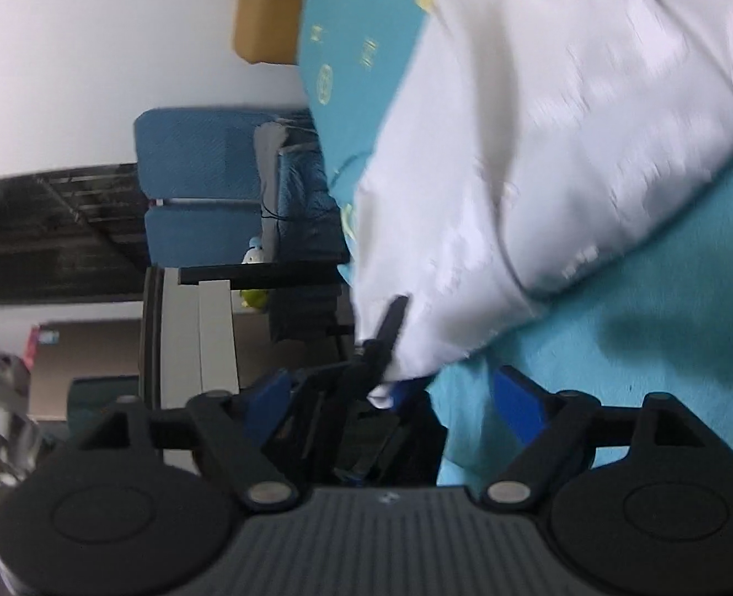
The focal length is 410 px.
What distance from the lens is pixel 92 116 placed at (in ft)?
3.550

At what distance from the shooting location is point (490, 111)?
179 mm

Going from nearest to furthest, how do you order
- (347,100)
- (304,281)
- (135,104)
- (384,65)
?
(384,65) → (347,100) → (304,281) → (135,104)

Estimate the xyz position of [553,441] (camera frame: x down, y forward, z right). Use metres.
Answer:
(0.029, 0.071, 0.036)

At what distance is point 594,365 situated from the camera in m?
0.176

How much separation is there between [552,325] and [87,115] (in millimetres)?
1520

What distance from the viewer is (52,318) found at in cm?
180.7

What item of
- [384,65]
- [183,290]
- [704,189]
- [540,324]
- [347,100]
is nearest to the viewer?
[704,189]

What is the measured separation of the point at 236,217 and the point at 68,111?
0.790 meters

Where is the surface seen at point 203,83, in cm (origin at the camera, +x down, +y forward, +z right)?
(-69.1, 113.5, -54.4)

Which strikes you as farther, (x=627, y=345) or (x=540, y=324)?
(x=540, y=324)

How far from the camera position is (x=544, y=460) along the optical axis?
65mm

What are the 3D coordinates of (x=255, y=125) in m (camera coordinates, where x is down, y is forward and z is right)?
(-0.580, 1.274, -0.386)

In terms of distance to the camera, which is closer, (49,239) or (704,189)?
(704,189)

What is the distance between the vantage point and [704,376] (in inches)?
4.61

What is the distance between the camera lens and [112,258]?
1.704 meters

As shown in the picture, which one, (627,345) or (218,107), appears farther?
(218,107)

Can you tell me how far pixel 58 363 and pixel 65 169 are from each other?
3.397 ft

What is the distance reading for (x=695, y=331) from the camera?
0.399 feet

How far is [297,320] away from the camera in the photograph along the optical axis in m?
1.448

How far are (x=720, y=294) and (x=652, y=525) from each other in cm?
11.9

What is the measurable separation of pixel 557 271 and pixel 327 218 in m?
1.043

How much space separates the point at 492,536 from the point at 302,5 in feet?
3.768
